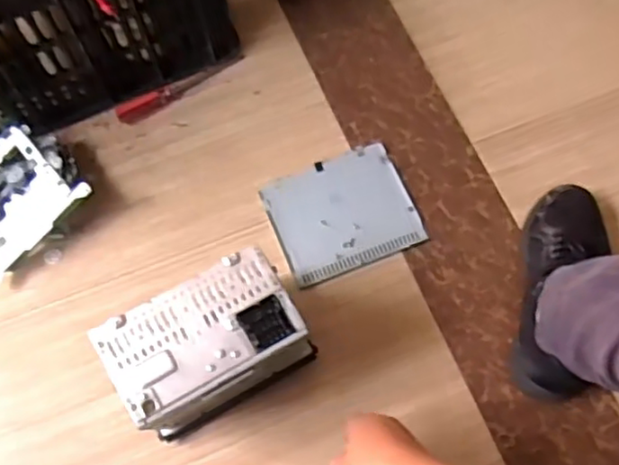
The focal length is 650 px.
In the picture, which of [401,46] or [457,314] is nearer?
[457,314]

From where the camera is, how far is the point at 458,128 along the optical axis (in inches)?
36.16

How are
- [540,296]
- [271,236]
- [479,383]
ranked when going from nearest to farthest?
1. [540,296]
2. [479,383]
3. [271,236]

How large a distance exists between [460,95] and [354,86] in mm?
148

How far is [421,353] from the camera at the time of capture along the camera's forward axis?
77.4cm

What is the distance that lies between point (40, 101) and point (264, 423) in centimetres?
54.7

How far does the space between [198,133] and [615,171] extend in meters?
0.570

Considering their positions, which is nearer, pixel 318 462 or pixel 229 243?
pixel 318 462

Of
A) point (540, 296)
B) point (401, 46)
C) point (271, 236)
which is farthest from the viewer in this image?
point (401, 46)

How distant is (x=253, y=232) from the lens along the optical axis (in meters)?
0.865

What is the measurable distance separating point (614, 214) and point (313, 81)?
44.4cm

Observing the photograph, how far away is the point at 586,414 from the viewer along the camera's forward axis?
741mm

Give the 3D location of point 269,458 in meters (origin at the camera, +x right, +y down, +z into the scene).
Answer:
(-0.047, 0.263, 0.740)

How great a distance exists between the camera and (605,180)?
871 mm

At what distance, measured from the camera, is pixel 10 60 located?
851 mm

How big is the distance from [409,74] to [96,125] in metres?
0.458

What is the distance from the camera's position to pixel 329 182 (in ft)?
2.929

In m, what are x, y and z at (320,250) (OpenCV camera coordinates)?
(0.014, 0.023, 0.845)

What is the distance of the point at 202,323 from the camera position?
1.994ft

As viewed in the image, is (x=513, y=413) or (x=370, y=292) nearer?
(x=513, y=413)

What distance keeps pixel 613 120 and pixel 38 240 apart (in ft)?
2.561

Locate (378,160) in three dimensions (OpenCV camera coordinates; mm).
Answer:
(93, -96, 898)

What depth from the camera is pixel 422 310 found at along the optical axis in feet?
2.618
